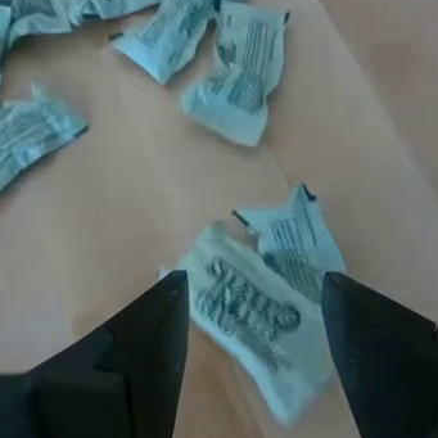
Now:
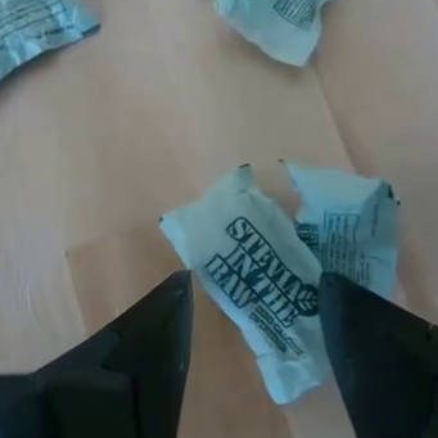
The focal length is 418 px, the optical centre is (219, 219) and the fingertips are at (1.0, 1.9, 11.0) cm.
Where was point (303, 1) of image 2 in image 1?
[252, 92]
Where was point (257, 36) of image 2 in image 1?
[216, 126]
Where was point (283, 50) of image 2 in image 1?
[238, 134]
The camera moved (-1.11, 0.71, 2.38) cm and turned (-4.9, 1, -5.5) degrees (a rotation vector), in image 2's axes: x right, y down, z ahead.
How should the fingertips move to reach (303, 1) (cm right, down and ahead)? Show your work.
Match in image 1: (252, 92)
Lens distortion: small
Without the rotation = (252, 92) rotated by (4.9, -1, 5.5) degrees = (260, 56)
Shift in y = 56 − 1 = 55 px
Pixels from centre = 56 − 219 = -163 px
Depth = (focal length × move down − pixels from centre × move ahead) ÷ shift = (418 × 0.71 − (-163) × 2.38) ÷ 55 = (296.78 − (-387.94)) ÷ 55 = 684.72 ÷ 55 = 12.4 cm
Right of the camera = (x − centre x) × depth ÷ focal length = (303 − 219) × 12.4 ÷ 418 = 2.5 cm
Down from the camera = (y − centre y) × depth ÷ focal length = (1 − 219) × 12.4 ÷ 418 = -6.5 cm
Offset = (right, down, depth) − fingertips = (2.5, -6.5, 12.4) − (1.0, 1.9, 11.0) = (1.5, -8.4, 1.4) cm
Between the fingers? no
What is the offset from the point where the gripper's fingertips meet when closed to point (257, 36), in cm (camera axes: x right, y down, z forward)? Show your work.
Match in image 1: (216, 126)
Lens distortion: small
Without the rotation = (216, 126) rotated by (4.9, -1, 5.5) degrees = (219, 87)
Shift in y = 87 − 36 = 51 px
Pixels from centre = 87 − 219 = -132 px
Depth = (focal length × move down − pixels from centre × move ahead) ÷ shift = (418 × 0.71 − (-132) × 2.38) ÷ 51 = (296.78 − (-314.16)) ÷ 51 = 610.94 ÷ 51 = 12.0 cm
Right of the camera = (x − centre x) × depth ÷ focal length = (257 − 219) × 12.0 ÷ 418 = 1.1 cm
Down from the camera = (y − centre y) × depth ÷ focal length = (36 − 219) × 12.0 ÷ 418 = -5.3 cm
Offset = (right, down, depth) − fingertips = (1.1, -5.3, 12.0) − (1.0, 1.9, 11.0) = (0.1, -7.2, 1.0) cm
Between the fingers? no
